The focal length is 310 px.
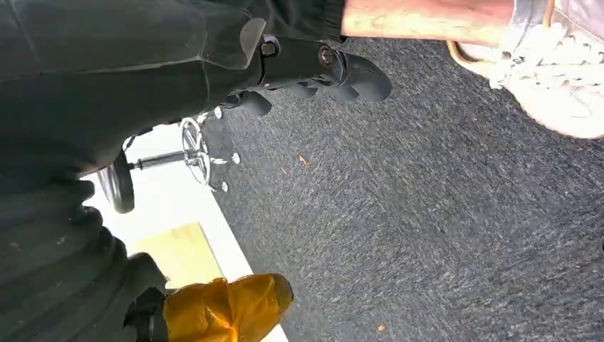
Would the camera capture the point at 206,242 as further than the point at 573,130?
Yes

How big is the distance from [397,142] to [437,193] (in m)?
0.11

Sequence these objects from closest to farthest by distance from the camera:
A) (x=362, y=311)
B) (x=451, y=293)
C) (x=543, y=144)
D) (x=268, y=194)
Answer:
(x=543, y=144) < (x=451, y=293) < (x=362, y=311) < (x=268, y=194)

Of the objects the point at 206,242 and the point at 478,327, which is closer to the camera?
the point at 478,327

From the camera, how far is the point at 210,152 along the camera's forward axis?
44.42 inches

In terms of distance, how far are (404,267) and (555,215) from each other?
0.897 ft

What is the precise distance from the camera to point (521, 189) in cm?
42.4

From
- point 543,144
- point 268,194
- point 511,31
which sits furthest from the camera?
point 268,194

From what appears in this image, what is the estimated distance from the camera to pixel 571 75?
10.98 inches

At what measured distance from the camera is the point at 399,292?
0.62 metres

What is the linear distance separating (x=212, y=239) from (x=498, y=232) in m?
0.95

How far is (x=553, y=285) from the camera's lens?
16.34 inches

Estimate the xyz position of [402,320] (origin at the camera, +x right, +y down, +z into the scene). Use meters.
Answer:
(0.197, 0.305, 0.625)

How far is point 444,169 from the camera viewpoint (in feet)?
1.65

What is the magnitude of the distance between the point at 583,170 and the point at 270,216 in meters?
0.75

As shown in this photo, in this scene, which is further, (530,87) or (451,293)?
(451,293)

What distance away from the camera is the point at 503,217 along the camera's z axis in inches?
17.61

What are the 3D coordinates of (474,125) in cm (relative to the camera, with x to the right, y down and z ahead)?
(25.1, -7.0, 45.4)

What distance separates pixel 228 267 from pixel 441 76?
3.125 feet

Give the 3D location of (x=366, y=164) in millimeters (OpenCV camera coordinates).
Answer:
(121, -16, 625)

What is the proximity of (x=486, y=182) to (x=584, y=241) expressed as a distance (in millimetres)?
132

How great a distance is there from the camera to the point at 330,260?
767mm

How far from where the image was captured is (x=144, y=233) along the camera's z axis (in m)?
1.06
